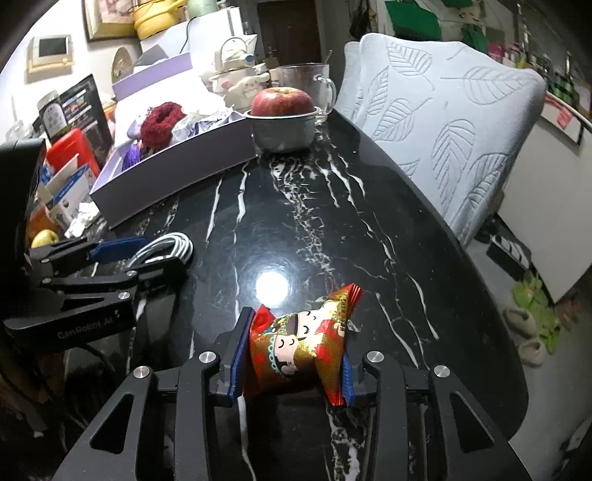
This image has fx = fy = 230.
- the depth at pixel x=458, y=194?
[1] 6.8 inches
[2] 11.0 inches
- 2
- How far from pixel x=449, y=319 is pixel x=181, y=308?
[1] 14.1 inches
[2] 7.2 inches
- 2
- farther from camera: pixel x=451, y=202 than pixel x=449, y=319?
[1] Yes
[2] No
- 1
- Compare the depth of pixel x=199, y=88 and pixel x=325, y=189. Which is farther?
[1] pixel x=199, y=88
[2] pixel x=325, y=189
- 1
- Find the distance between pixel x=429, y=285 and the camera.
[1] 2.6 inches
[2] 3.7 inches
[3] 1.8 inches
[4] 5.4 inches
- 4
